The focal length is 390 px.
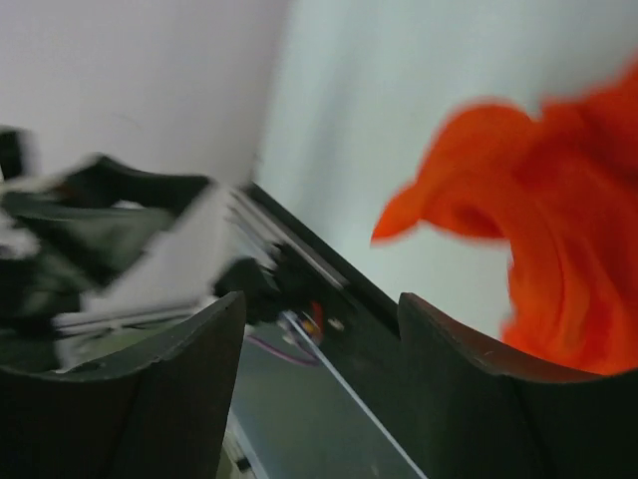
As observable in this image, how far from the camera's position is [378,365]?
1.769 feet

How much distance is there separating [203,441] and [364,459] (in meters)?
0.530

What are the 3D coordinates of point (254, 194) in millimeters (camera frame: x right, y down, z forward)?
(-122, -105, 833)

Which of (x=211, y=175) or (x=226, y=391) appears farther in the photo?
(x=211, y=175)

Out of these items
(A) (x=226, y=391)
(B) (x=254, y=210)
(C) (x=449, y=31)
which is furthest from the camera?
(B) (x=254, y=210)

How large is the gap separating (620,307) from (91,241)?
0.431 m

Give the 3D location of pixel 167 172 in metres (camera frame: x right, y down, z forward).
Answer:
(-0.273, -0.135, 0.743)

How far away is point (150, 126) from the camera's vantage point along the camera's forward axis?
687mm

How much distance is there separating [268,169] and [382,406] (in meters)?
0.487

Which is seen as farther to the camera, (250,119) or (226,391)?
(250,119)

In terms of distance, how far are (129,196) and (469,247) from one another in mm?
362

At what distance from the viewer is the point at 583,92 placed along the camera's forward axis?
340mm

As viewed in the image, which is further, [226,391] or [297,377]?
[297,377]

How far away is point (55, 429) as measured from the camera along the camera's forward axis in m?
0.056

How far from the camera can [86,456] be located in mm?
63

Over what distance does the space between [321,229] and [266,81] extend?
0.326m

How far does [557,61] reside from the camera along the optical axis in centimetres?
35.7

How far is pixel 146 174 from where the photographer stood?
0.394 meters

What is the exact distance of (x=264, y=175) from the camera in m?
0.800

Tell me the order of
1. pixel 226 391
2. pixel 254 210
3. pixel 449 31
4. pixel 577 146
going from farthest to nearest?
1. pixel 254 210
2. pixel 449 31
3. pixel 577 146
4. pixel 226 391

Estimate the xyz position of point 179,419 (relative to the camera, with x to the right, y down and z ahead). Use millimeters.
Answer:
(-32, 43, 94)

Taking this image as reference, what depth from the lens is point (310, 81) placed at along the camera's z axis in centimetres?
66.5

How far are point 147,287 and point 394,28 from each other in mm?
690
